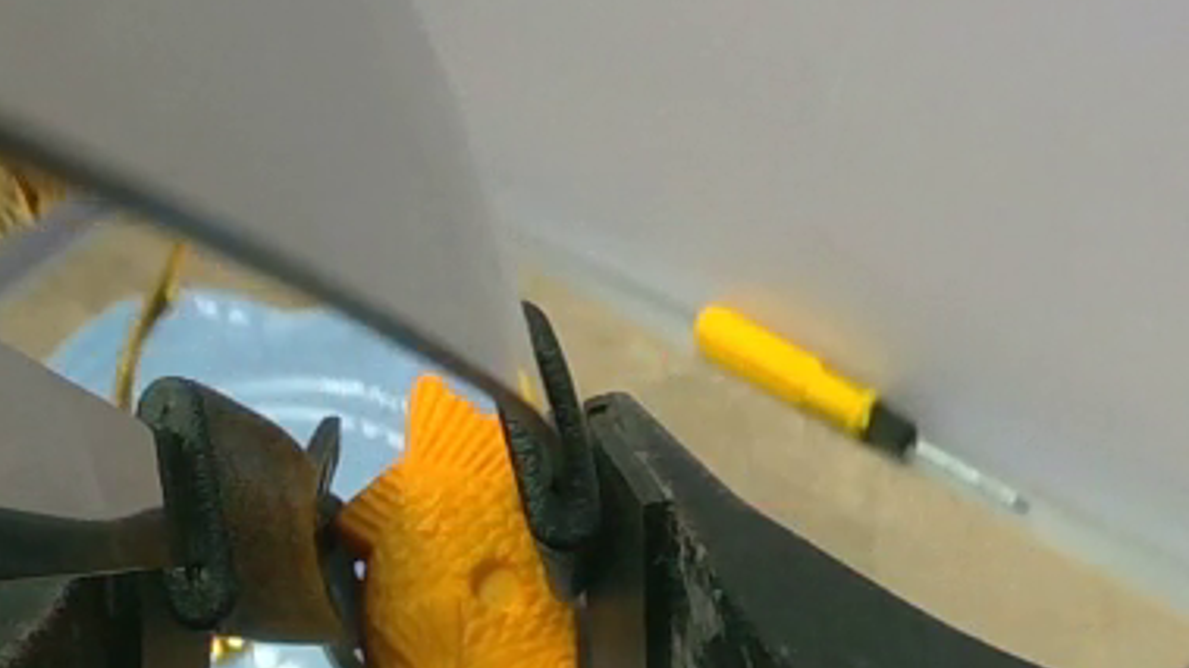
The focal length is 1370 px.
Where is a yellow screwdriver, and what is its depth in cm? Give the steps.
Pixel: (738, 343)
Opposite edges: (697, 322), (1020, 496)
Size in the image = √((1020 - 697)² + (496 - 322)²) = 367 px
Real size ≈ 13.4 cm
Depth = focal length · real size / size in the image = 1370 · 13.4 / 367 = 50.0 cm
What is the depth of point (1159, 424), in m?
0.448
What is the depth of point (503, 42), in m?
0.575
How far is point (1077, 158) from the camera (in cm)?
41.0
